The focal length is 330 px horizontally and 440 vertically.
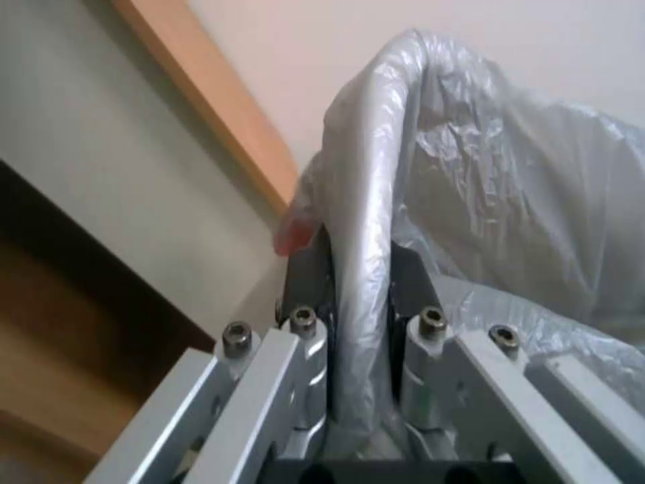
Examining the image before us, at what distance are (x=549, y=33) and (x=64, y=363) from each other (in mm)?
1000

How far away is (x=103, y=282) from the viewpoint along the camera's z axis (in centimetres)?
58.3

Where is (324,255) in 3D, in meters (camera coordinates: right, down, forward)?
(0.001, 0.004, 0.124)

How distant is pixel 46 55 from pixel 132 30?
69 mm

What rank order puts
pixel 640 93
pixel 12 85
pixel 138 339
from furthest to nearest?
pixel 640 93 → pixel 138 339 → pixel 12 85

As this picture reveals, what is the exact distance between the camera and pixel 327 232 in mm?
135

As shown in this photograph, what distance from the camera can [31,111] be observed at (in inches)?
10.64

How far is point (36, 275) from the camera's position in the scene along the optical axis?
0.49 metres

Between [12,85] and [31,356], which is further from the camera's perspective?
[31,356]

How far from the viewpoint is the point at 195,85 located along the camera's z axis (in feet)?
0.90

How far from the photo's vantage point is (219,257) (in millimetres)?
359

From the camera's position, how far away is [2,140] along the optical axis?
273 millimetres

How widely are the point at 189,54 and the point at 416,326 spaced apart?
1.040ft

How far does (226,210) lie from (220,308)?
3.75 inches

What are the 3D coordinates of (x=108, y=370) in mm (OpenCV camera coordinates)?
(-333, 150, 504)

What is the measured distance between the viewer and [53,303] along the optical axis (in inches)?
19.18

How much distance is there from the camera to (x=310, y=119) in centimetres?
65.5

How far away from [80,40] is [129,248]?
0.14m

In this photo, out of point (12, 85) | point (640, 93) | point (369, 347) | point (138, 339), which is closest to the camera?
point (369, 347)

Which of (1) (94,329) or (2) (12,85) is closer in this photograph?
(2) (12,85)

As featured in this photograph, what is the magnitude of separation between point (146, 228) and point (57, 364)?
26.1 centimetres

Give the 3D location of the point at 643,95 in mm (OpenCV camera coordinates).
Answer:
(705, -240, 712)

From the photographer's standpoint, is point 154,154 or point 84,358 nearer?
point 154,154
